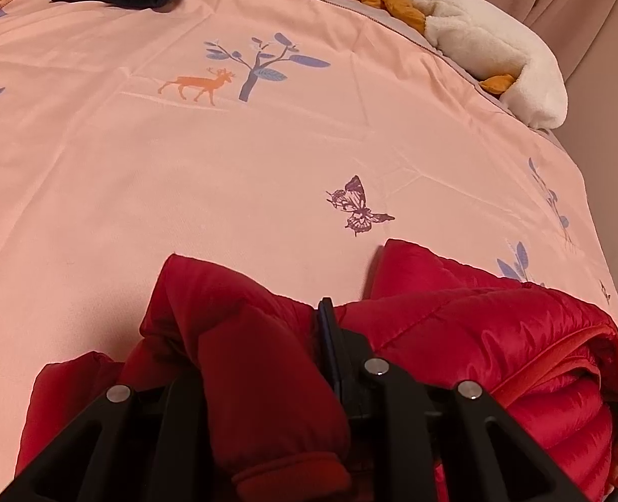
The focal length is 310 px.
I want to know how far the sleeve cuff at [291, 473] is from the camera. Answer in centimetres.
5.2cm.
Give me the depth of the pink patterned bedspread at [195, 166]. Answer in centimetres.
19.2cm, roughly.
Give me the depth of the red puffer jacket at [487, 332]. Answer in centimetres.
Depth: 11.7cm.
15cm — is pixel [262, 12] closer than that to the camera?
nope
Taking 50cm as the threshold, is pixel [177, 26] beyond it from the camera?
nope
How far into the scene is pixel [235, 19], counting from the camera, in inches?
Around 14.5in.
